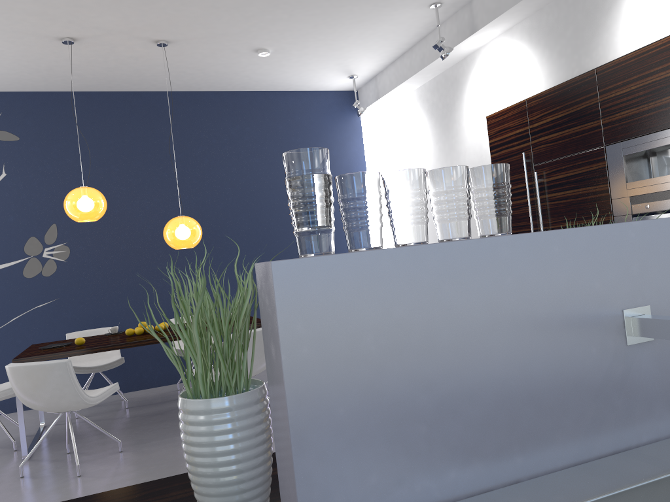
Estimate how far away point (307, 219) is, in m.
0.839
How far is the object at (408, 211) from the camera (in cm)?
93.1
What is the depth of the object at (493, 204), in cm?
98.8
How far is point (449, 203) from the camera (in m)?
0.924
